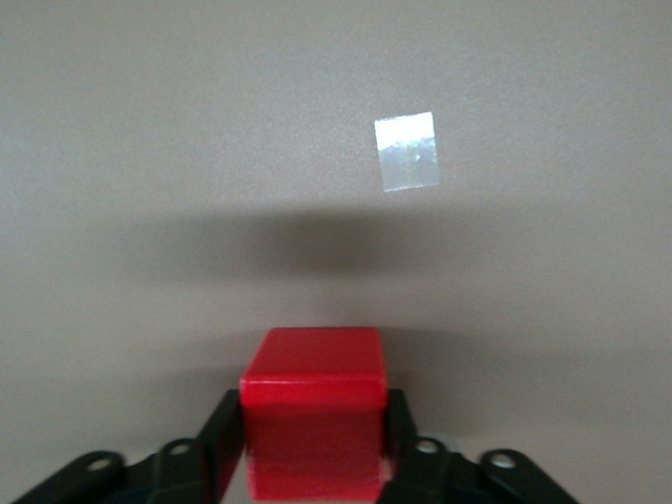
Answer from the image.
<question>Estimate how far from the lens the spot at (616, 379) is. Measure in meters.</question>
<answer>0.183</answer>
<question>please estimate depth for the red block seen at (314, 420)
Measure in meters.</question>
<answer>0.141</answer>
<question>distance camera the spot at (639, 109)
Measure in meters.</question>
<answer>0.165</answer>
